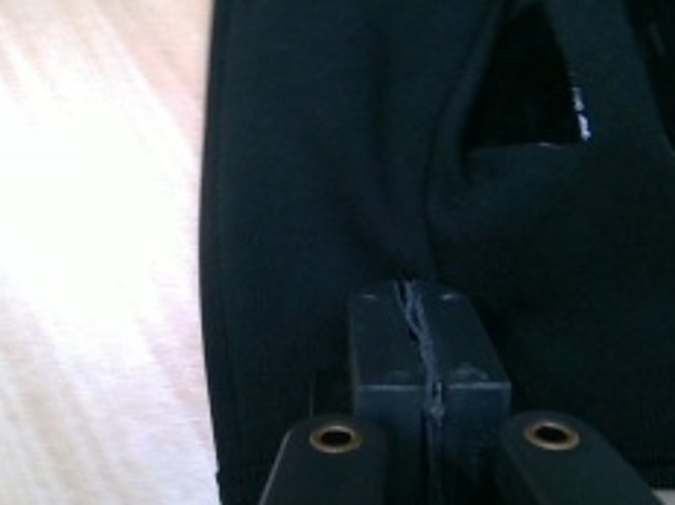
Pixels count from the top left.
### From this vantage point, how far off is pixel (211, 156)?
approximately 12.6 centimeters

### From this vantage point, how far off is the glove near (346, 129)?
approximately 10.2 centimeters

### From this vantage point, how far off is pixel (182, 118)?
approximately 13.0 centimeters

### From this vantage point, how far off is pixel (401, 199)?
approximately 9.9 centimeters

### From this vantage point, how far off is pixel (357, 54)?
approximately 10.5 centimeters

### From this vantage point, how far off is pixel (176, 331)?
approximately 12.1 centimeters

